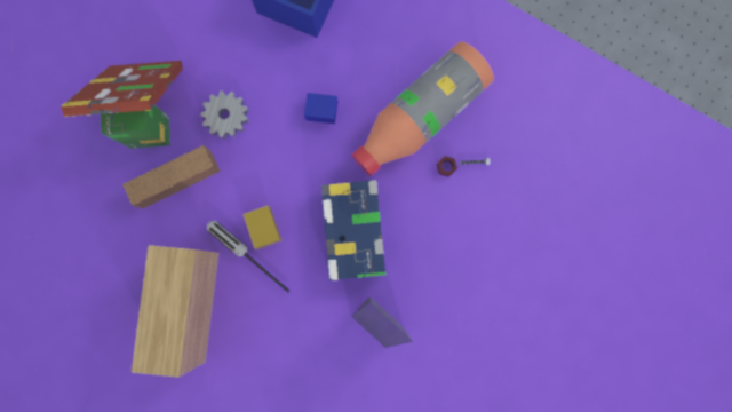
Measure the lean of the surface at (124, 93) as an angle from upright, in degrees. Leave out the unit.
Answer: 35
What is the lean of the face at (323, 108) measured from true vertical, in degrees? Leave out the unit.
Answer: 90
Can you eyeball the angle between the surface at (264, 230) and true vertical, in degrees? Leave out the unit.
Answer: 90
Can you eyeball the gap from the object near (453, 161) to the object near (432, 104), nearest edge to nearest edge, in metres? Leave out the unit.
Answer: 0.025
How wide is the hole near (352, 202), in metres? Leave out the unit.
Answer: 0.028
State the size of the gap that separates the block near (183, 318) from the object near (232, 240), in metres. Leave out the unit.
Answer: 0.010
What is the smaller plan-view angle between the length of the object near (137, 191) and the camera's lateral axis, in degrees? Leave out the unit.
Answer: 27
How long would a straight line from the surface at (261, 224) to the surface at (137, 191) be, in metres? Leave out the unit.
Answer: 0.128
